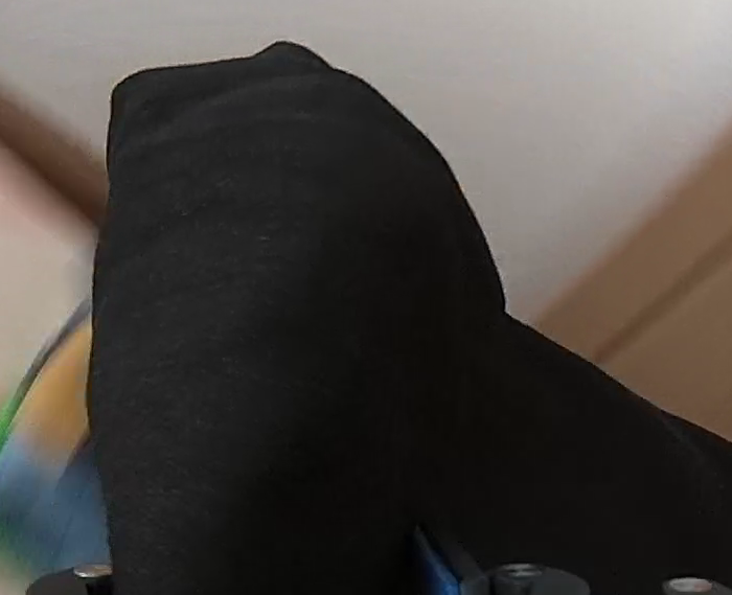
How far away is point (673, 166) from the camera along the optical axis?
1195mm

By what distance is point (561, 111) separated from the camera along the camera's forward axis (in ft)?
3.928

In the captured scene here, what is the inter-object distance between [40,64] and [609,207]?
1058mm

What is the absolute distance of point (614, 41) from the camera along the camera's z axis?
3.665 feet

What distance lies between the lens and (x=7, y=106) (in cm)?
139.7

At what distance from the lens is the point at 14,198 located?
44.0cm

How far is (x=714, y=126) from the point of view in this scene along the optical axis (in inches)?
44.97

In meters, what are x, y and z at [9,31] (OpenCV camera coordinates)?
(-0.664, -0.516, 1.309)

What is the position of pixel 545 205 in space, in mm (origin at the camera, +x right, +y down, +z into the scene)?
(301, -156, 1282)

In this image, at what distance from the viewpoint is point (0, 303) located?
0.391 m

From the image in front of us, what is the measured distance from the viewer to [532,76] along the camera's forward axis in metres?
1.179

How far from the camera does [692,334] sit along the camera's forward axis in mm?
1175

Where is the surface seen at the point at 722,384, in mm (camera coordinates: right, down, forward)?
(594, 136, 1196)

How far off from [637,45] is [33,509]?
43.19 inches
